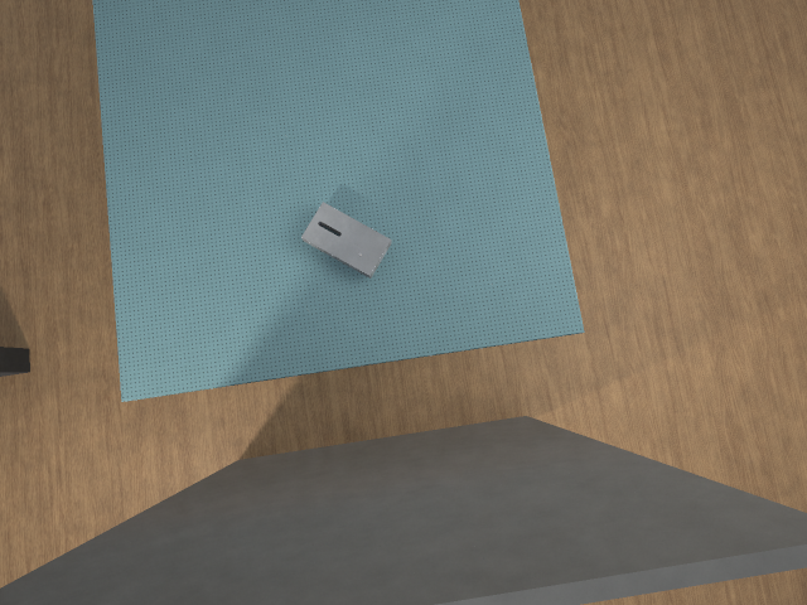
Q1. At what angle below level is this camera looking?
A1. 82 deg

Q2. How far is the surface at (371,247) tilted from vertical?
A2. 90 deg

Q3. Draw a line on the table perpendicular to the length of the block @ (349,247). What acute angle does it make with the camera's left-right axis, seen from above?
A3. 62 deg

